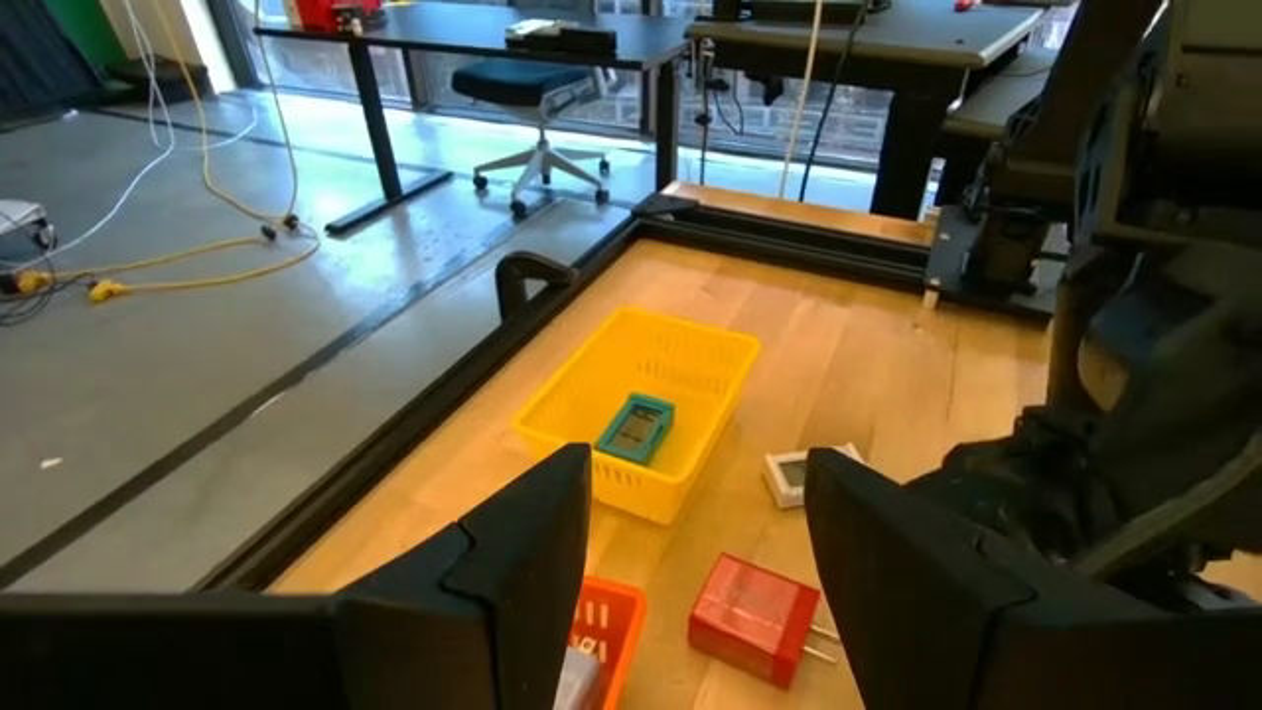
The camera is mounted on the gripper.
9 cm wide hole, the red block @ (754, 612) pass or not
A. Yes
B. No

A

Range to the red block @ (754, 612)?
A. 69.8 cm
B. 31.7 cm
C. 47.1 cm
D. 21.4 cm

B

